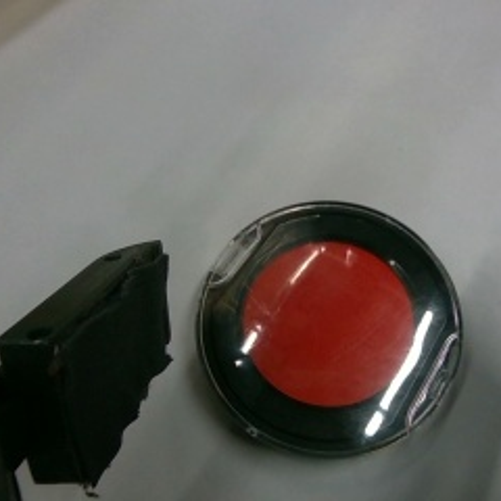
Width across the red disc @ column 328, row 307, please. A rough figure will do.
4 centimetres
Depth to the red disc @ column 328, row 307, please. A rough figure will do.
11 centimetres
